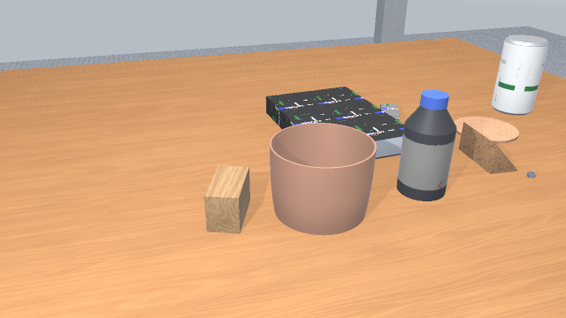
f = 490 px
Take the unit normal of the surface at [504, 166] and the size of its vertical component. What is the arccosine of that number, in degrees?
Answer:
90
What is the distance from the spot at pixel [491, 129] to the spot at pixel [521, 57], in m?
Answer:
0.130
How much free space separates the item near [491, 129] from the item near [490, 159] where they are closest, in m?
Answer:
0.014
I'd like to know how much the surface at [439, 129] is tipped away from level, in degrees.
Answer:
56
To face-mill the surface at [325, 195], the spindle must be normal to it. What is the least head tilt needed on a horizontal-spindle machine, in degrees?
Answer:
2
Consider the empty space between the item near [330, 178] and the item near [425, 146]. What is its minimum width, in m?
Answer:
0.049
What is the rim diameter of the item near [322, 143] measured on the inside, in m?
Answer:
0.110
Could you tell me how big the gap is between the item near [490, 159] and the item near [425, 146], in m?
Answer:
0.078
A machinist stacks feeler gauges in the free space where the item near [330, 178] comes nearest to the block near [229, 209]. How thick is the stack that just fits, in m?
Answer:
0.026
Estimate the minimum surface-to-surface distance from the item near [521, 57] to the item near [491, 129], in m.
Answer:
0.041
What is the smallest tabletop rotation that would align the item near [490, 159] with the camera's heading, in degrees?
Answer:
13
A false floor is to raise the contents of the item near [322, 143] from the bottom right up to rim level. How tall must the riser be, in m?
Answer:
0.074
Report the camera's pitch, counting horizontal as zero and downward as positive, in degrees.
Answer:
27
